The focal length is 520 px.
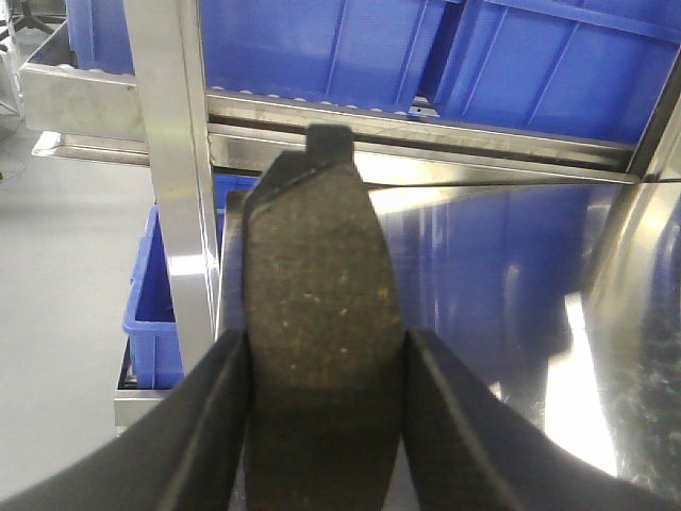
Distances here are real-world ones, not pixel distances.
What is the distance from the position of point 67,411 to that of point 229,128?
103.7cm

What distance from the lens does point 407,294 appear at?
1.545 feet

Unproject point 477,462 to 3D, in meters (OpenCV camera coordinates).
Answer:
(0.020, 0.031, 0.070)

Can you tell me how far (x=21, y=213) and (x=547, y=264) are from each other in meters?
1.949

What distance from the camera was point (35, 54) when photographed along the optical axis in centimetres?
61.0

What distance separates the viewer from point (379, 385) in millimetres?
109

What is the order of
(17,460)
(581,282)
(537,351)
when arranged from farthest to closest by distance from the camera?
(17,460) → (581,282) → (537,351)

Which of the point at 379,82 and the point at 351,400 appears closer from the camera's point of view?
the point at 351,400

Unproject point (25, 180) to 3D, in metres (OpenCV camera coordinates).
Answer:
(-1.206, -0.211, 2.118)

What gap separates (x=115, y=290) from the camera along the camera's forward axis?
1656 millimetres

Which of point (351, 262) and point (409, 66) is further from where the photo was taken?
point (409, 66)

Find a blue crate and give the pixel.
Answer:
[161,319]

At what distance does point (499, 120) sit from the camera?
2.360ft

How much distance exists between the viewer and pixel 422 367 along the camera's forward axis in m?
0.099

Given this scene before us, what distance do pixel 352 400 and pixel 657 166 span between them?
726mm

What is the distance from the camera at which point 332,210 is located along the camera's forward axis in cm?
11.3

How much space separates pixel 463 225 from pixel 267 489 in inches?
19.32

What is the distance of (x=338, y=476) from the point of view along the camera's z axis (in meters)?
0.113
